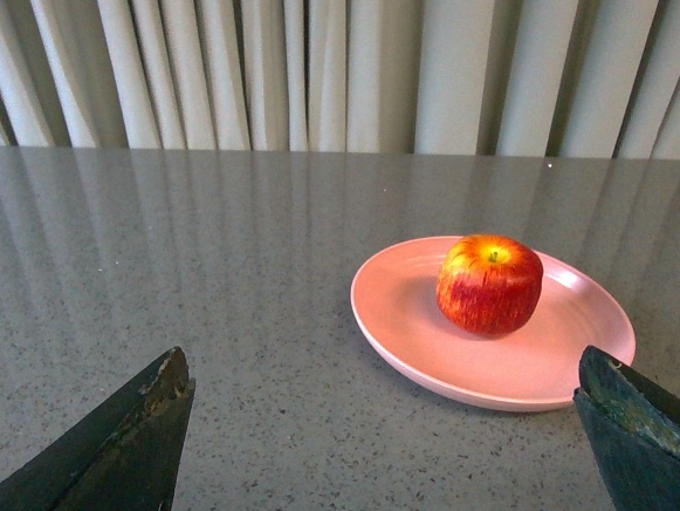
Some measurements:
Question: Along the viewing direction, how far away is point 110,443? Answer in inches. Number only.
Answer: 2.7

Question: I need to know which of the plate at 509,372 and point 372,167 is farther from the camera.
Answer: point 372,167

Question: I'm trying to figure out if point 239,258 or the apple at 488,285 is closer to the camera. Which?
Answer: apple at 488,285

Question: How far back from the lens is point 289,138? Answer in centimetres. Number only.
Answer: 73.6

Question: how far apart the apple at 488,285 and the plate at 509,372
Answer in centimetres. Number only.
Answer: 6.1

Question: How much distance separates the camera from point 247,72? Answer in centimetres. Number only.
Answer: 67.8

